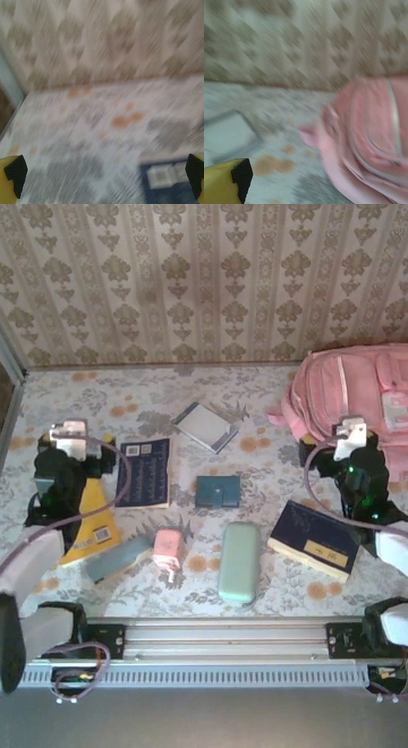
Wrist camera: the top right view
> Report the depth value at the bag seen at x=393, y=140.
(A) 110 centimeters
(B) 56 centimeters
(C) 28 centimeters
(C) 28 centimeters
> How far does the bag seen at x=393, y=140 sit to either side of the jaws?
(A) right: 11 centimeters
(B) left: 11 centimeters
(A) right: 11 centimeters
